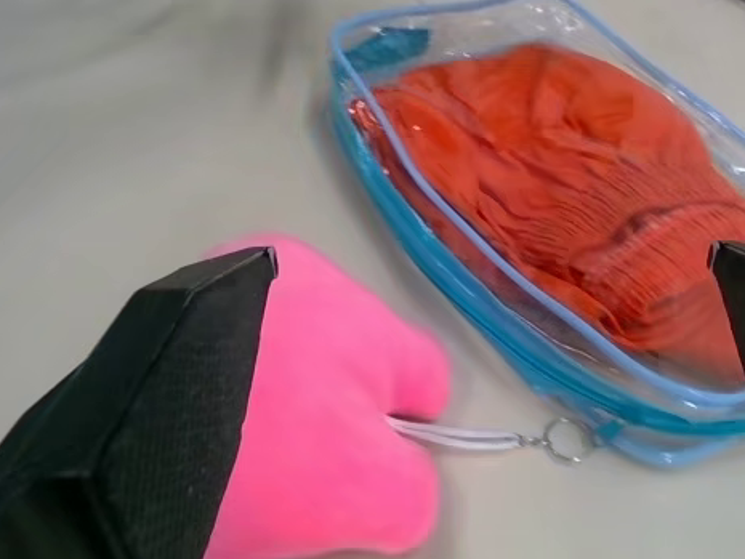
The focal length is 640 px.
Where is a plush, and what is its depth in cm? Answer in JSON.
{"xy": [324, 479], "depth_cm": 16.4}
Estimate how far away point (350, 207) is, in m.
0.286
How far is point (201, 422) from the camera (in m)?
0.073
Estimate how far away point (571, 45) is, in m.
0.413
